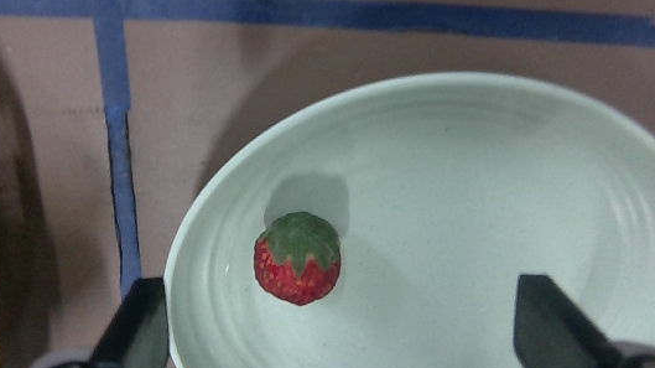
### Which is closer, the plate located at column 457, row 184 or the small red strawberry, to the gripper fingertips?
The small red strawberry

